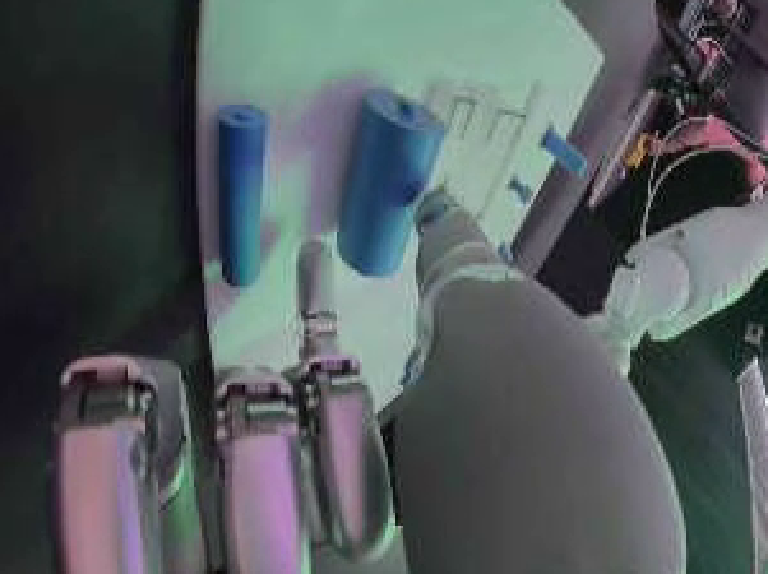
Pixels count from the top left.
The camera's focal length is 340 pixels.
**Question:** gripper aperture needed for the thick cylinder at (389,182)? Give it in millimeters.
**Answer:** The thick cylinder at (389,182): about 31 mm.

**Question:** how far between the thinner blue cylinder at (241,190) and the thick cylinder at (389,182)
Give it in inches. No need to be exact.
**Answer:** The distance is about 2 in.

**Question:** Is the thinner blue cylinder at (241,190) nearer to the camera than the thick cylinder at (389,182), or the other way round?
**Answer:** The nearer one is the thinner blue cylinder.

